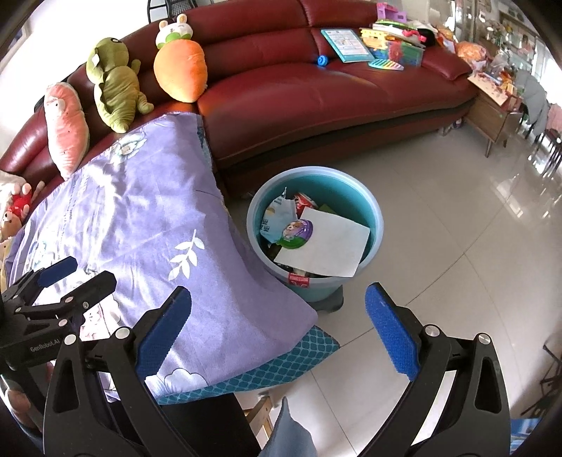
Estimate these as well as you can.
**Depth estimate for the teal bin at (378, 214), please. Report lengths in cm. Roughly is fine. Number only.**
34

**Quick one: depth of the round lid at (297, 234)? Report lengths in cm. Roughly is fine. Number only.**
35

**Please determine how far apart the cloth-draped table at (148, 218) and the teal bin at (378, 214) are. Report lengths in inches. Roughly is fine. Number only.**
15

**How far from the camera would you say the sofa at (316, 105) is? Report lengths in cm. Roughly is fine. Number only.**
62

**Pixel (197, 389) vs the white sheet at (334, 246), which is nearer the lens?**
pixel (197, 389)

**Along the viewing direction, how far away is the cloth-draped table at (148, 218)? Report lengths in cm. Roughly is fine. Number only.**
31

